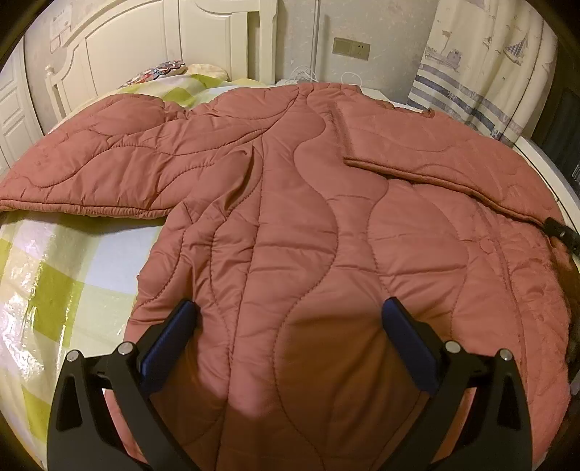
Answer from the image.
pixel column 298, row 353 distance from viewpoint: 92 mm.
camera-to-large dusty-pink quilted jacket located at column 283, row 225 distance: 134 mm.
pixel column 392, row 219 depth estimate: 144 mm.
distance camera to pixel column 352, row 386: 84 mm.
